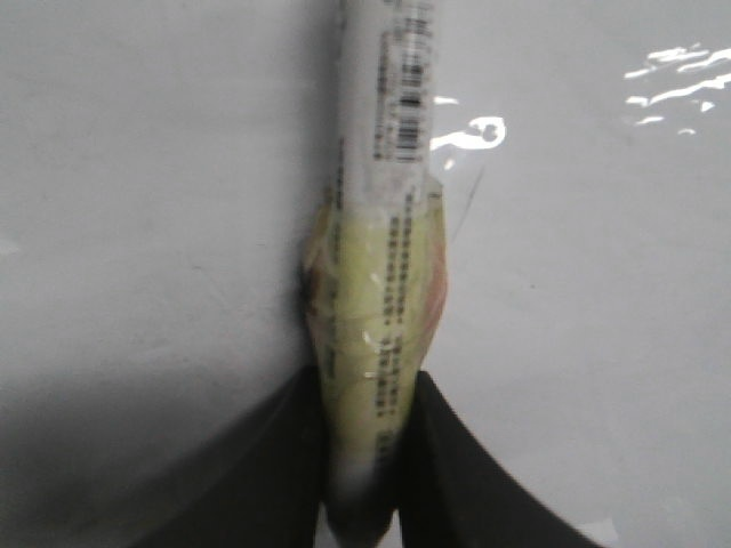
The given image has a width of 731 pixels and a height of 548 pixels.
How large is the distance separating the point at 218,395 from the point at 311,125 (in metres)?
0.060

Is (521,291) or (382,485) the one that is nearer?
(382,485)

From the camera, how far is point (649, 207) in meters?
0.127

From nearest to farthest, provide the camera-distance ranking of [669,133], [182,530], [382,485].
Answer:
[182,530] → [382,485] → [669,133]

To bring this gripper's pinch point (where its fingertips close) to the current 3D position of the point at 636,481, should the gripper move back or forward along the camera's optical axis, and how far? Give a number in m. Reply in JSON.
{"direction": "forward", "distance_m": 0.029}

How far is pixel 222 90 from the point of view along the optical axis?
0.106 meters

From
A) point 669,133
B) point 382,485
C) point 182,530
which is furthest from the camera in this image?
point 669,133

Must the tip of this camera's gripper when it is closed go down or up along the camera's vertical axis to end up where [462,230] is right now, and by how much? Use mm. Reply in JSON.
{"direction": "up", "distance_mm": 38}

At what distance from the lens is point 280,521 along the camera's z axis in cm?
6.8

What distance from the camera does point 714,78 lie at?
0.402ft

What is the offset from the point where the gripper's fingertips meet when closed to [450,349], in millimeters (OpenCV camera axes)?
(19, -11, 10)

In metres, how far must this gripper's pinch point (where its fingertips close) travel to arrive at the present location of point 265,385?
0.022

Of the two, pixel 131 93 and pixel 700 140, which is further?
pixel 700 140

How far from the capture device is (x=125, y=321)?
113mm

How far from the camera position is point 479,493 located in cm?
7.3

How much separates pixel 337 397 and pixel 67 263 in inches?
2.28

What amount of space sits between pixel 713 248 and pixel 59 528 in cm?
15.8

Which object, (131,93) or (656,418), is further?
(656,418)

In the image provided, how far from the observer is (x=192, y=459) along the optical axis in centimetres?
12.2

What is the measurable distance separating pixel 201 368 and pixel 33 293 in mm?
35

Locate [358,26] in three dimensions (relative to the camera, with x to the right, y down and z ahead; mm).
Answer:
(-1, -34, 85)

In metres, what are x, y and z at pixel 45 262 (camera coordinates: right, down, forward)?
(-0.061, 0.002, 0.108)

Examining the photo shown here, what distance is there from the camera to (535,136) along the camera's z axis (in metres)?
0.118

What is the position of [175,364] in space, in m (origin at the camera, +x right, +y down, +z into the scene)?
(-0.039, 0.023, 0.117)

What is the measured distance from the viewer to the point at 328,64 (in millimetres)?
108

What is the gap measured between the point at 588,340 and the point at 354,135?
0.263 feet
